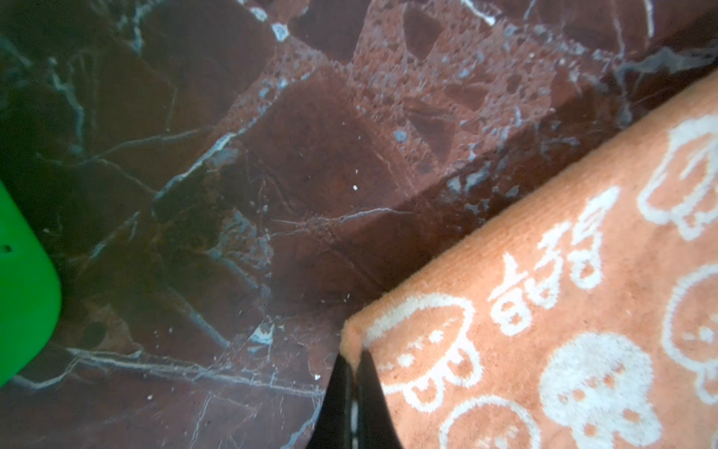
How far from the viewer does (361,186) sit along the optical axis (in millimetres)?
107

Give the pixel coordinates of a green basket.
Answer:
[23, 291]

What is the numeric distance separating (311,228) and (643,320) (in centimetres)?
15.4

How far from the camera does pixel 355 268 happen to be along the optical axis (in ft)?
0.373

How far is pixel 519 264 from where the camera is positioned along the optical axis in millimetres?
104

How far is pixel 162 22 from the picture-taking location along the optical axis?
0.095m

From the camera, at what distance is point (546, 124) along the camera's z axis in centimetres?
10.4

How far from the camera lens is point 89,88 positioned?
0.324 ft

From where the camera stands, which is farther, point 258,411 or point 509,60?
point 258,411

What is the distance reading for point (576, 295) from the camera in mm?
110

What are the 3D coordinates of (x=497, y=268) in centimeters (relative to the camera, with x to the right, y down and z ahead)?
(5.7, 1.7, 10.4)

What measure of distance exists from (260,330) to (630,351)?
0.566 ft

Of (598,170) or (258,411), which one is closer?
(598,170)

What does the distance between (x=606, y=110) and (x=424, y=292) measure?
0.102 metres

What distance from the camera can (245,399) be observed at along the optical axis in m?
0.125

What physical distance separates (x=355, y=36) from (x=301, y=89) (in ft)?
0.092

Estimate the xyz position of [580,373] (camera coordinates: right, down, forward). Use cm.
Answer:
(10.5, 6.7, 11.9)

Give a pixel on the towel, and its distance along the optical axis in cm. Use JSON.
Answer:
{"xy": [563, 311], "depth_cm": 11.1}
